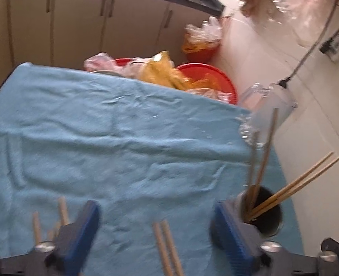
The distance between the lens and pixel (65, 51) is 130.3 cm.
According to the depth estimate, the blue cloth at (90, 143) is 36.0 cm from the camera.
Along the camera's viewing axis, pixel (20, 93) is 37.3 cm out.
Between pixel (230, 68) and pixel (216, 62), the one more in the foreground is pixel (230, 68).
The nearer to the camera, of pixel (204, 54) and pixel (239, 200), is pixel (239, 200).
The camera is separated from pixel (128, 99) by 46.6 cm.
